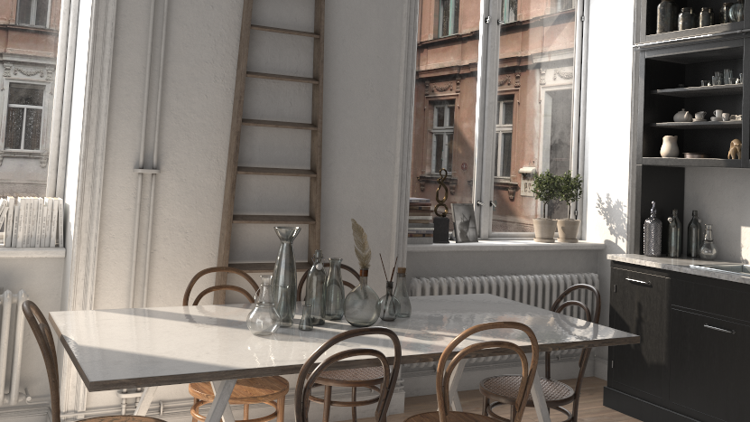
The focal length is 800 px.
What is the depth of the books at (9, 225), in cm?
407.0
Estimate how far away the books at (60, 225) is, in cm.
416.5
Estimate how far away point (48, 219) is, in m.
4.145
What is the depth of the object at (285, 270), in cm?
336.3
